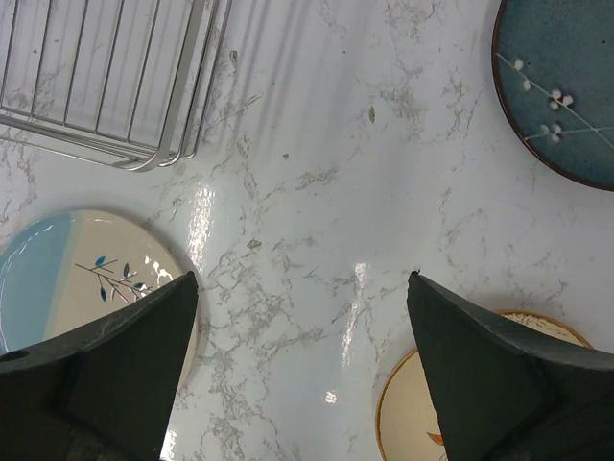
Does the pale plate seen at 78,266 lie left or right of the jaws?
left

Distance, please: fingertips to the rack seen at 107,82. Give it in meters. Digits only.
0.300

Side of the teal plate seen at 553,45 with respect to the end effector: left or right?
right

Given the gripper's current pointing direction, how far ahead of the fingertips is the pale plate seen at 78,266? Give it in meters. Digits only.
0.123

